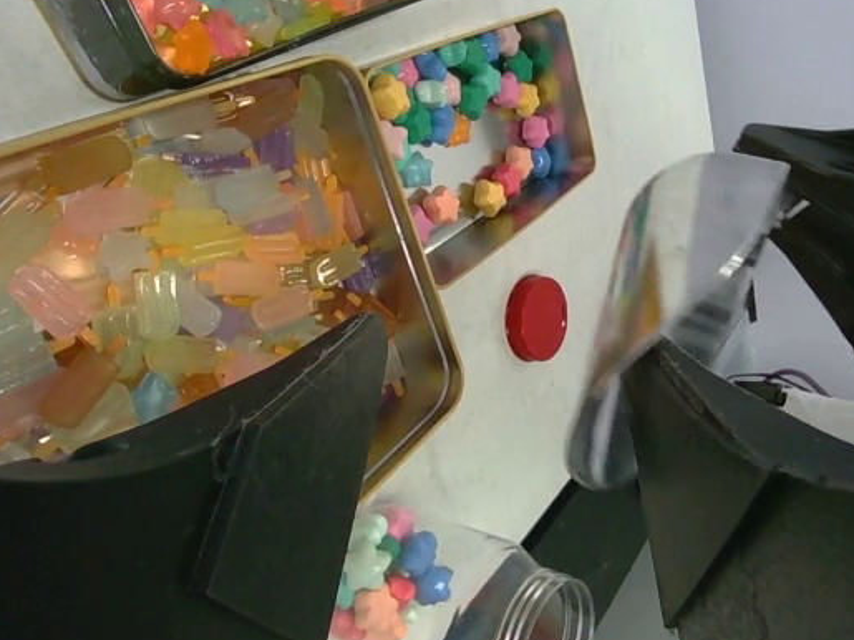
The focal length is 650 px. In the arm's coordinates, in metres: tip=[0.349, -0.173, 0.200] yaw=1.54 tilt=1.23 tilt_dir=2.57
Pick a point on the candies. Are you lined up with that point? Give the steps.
Candies: at (480, 123)
Spot straight below the gripper: (148, 316)
Error right in the picture ≈ 0.210 m
Error up in the picture ≈ 0.125 m
Picture right, in the arm's axes = (cos(yaw), sin(yaw)) = (cos(1.54), sin(1.54)) = (0.031, 1.000)
Picture up, in the arm's axes = (-sin(yaw), cos(yaw)) = (-1.000, 0.031)
Move = error right × picture right + error up × picture up = 0.210 × (0.031, 1.000) + 0.125 × (-1.000, 0.031) = (-0.118, 0.214) m
New position = tip + move = (0.349, -0.173) + (-0.118, 0.214) = (0.231, 0.041) m
Length of the move = √((-0.118)² + 0.214²) = 0.244 m
Lined up (within 0.02 m)? 0.244 ≥ 0.02, so no
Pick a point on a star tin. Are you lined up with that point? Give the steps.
Star tin: at (579, 106)
Spot straight below the gripper: (148, 316)
Error right in the picture ≈ 0.285 m
Error up in the picture ≈ 0.149 m
Picture right, in the arm's axes = (cos(yaw), sin(yaw)) = (cos(1.54), sin(1.54)) = (0.031, 1.000)
Picture up, in the arm's axes = (-sin(yaw), cos(yaw)) = (-1.000, 0.031)
Move = error right × picture right + error up × picture up = 0.285 × (0.031, 1.000) + 0.149 × (-1.000, 0.031) = (-0.140, 0.290) m
New position = tip + move = (0.349, -0.173) + (-0.140, 0.290) = (0.209, 0.117) m
Length of the move = √((-0.140)² + 0.290²) = 0.322 m
Lined up (within 0.02 m)? 0.322 ≥ 0.02, so no
